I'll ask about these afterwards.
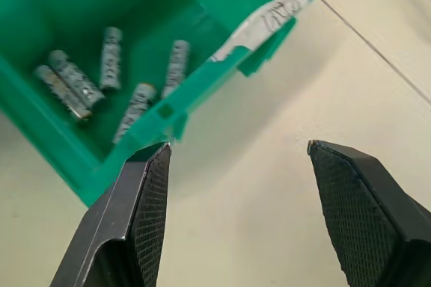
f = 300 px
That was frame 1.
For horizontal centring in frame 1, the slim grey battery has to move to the right.
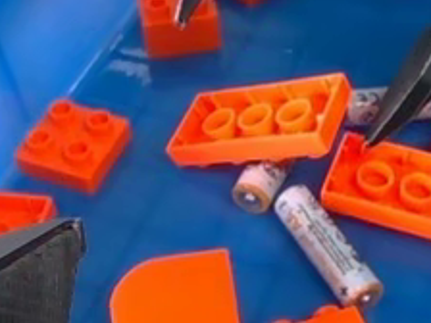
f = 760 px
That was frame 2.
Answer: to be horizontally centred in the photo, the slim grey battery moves left.
